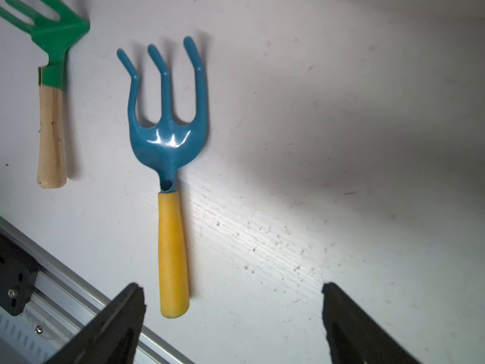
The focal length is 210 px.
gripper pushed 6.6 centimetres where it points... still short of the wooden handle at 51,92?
yep
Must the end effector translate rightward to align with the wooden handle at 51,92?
nope
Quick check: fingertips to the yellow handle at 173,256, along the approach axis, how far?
roughly 7.0 centimetres
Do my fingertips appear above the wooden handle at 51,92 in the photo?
nope
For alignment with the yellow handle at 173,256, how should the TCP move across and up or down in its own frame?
4.9 centimetres left / 5.3 centimetres down
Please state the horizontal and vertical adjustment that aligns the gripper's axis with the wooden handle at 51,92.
16.7 centimetres left / 6.1 centimetres up
